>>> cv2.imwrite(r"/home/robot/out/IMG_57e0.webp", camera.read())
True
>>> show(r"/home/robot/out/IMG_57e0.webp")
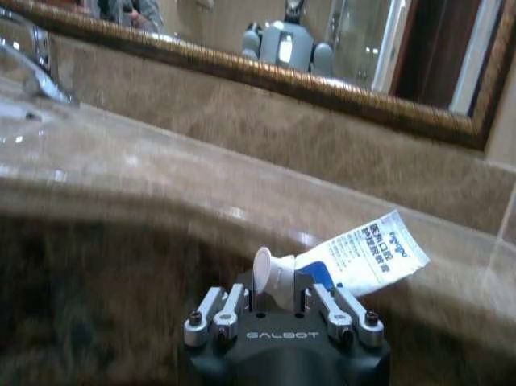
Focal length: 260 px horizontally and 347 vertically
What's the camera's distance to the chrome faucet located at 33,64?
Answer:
61.4cm
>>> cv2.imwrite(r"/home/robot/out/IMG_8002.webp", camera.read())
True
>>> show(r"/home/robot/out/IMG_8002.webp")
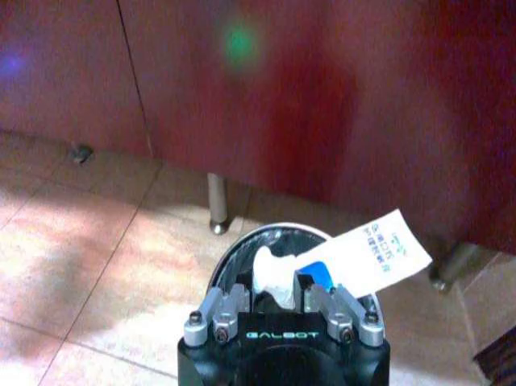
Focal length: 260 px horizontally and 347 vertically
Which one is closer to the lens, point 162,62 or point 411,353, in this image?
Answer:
Point 162,62
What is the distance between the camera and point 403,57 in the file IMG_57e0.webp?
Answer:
128.1cm
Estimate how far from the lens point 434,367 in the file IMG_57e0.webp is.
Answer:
29.4cm
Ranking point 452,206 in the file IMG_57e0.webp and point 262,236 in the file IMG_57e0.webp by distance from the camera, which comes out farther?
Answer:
Point 452,206 in the file IMG_57e0.webp
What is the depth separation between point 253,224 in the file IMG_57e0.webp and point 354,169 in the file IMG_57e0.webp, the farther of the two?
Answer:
28.9cm
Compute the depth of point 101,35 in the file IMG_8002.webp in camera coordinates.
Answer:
45.4cm
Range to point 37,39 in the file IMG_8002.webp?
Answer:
48.7cm
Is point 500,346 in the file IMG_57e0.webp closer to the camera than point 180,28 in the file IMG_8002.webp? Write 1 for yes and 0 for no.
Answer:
1
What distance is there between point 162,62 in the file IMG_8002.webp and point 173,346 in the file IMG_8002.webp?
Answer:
44.9cm
